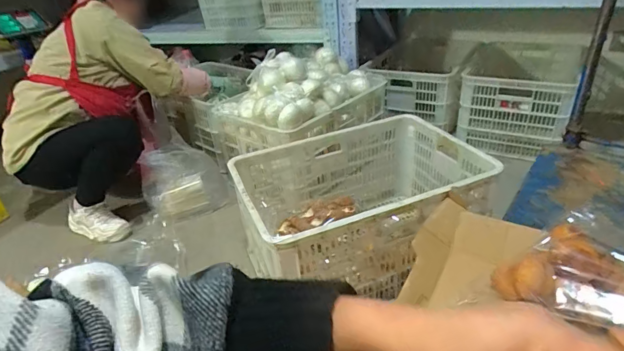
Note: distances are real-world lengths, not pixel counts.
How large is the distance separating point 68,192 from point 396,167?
1.191m

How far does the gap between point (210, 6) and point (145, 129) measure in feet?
2.160

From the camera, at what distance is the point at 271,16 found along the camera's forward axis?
5.505ft

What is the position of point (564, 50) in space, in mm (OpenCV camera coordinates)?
(1184, -588, 1835)

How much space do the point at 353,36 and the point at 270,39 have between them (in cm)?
38.3

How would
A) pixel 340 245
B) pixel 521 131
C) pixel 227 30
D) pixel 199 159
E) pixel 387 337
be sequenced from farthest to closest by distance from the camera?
pixel 227 30, pixel 521 131, pixel 199 159, pixel 340 245, pixel 387 337

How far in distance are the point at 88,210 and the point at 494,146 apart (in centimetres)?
158.6

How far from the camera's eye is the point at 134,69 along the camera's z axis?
147.3 cm

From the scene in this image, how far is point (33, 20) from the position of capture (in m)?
1.633

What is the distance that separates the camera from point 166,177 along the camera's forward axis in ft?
4.560

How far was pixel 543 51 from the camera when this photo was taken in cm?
187.4

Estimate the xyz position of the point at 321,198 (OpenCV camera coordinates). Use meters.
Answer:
(0.032, 0.076, 1.274)

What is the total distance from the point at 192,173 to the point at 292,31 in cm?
80.9

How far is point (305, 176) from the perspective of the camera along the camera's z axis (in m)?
1.239

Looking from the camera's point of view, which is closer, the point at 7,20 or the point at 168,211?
the point at 168,211

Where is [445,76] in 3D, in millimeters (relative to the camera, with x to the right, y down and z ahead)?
(546, -405, 1601)

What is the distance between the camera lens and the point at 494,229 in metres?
0.833

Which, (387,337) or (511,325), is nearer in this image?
(511,325)

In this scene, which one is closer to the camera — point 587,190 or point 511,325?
point 511,325

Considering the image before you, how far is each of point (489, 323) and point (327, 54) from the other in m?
1.440

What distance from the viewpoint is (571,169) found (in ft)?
3.792

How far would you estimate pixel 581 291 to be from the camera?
2.054 feet

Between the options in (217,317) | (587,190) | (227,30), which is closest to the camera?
(217,317)
